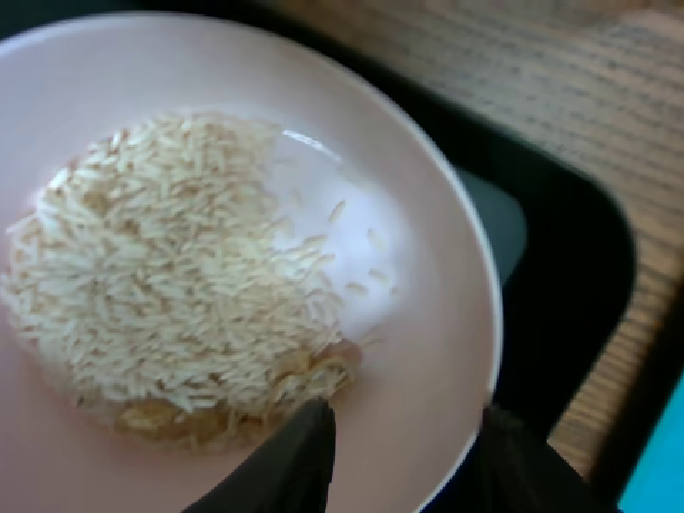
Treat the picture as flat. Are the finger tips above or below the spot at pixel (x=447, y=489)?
above
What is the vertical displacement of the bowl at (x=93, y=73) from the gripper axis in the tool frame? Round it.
up by 6 cm
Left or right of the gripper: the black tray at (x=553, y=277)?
right
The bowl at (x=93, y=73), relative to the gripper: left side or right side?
left
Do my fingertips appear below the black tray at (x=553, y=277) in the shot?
yes
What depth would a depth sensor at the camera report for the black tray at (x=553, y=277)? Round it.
14 cm
